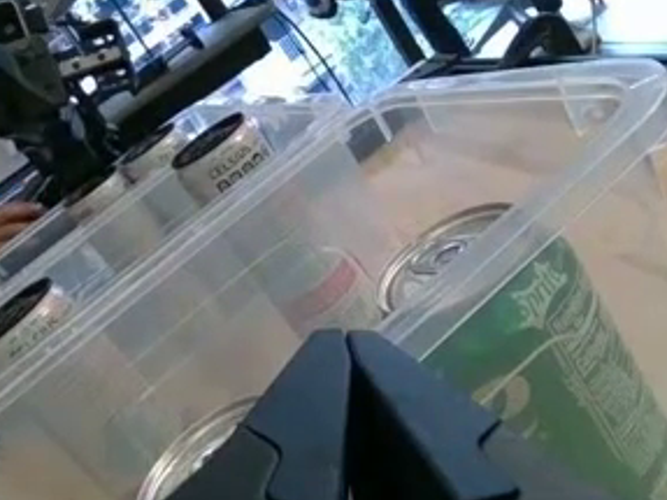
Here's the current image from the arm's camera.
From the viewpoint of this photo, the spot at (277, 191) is 34 centimeters away.
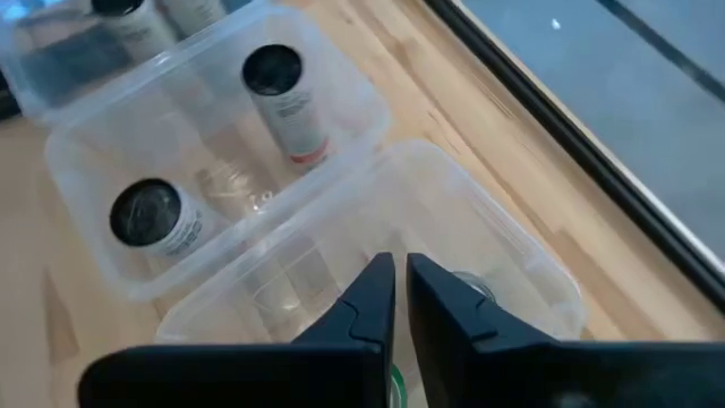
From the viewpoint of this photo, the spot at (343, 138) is 46 centimeters away.
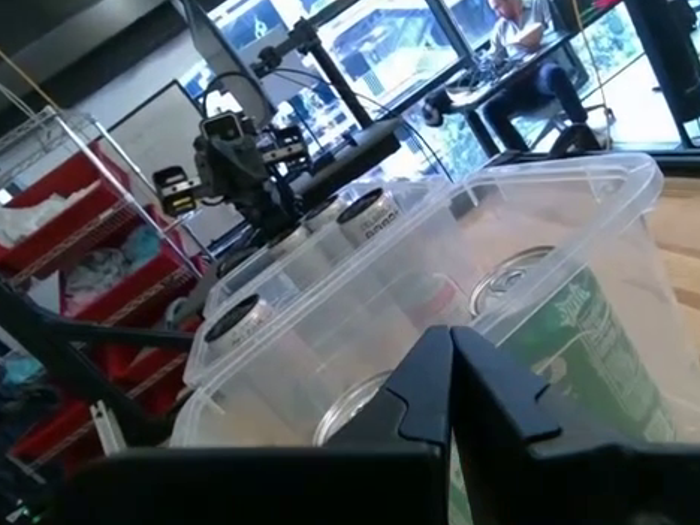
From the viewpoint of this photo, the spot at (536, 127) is 303 centimeters away.
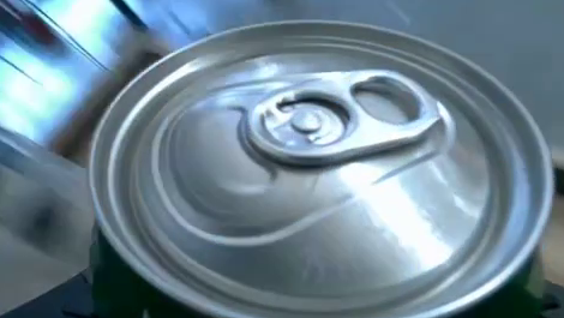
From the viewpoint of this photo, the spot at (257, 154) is 7 centimeters away.
